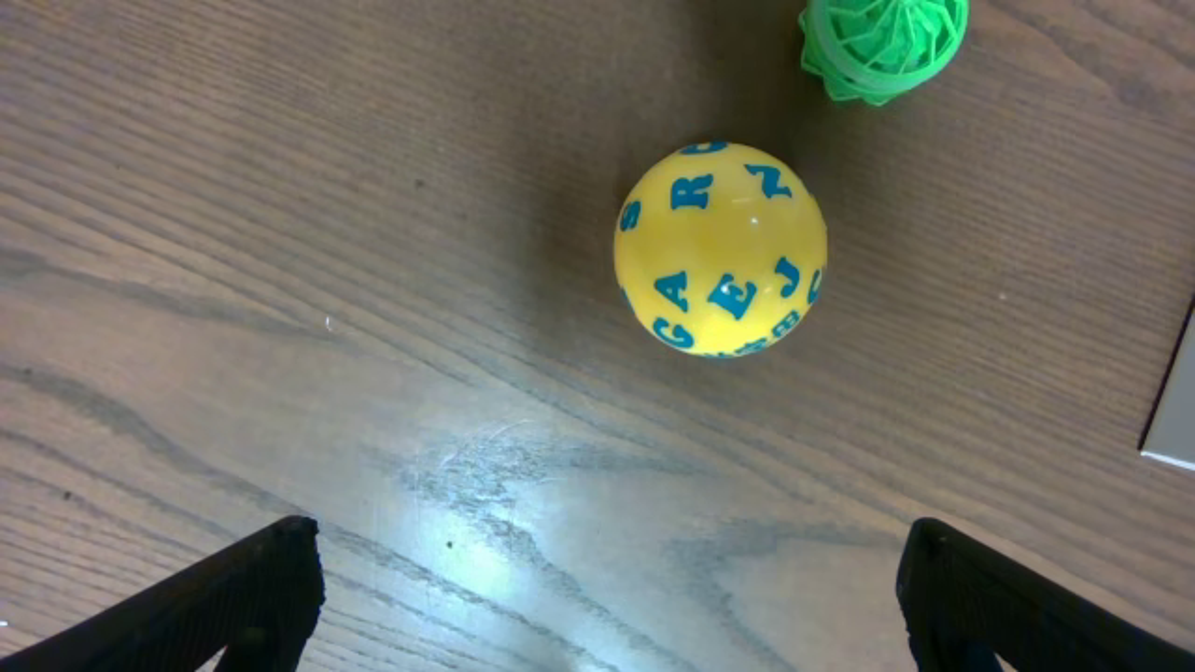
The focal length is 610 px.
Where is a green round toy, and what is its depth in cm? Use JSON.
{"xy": [882, 43], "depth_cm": 19.7}
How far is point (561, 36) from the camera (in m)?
0.222
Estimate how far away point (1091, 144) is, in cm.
22.5
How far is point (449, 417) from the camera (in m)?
0.228
